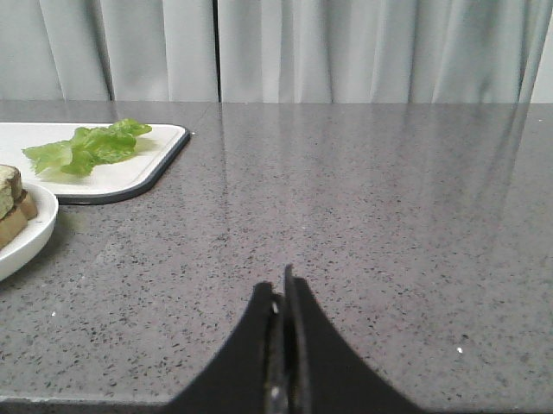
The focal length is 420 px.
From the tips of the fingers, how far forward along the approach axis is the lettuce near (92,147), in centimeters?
35.2

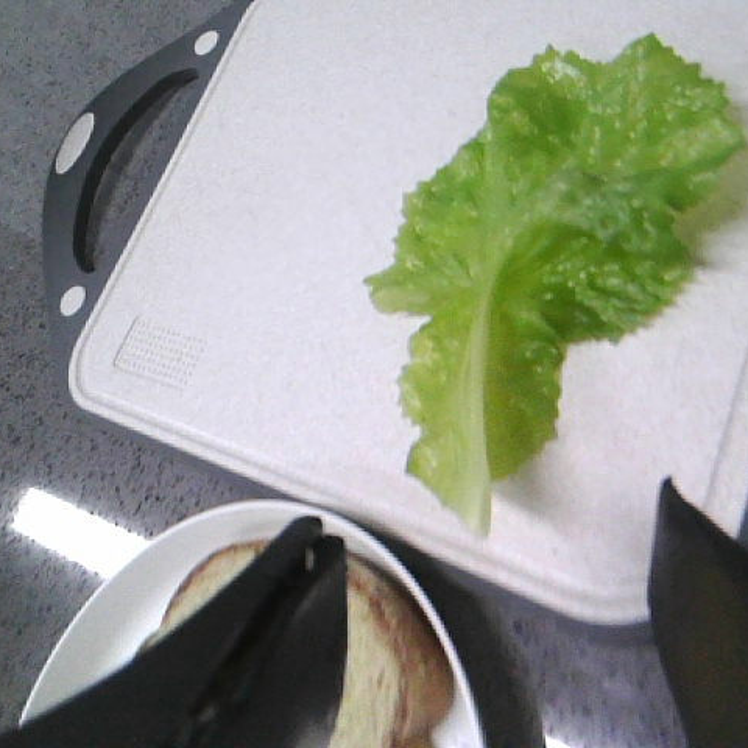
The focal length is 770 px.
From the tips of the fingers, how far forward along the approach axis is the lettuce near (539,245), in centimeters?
14.1

